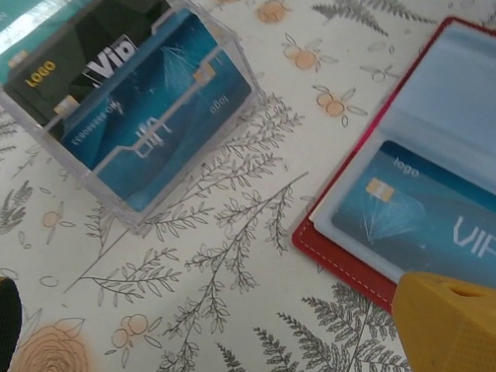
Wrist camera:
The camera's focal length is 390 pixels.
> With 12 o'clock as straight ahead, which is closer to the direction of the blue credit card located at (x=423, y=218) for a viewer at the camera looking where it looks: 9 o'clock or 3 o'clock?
3 o'clock
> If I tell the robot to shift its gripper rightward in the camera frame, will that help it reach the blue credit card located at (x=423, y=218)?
Yes
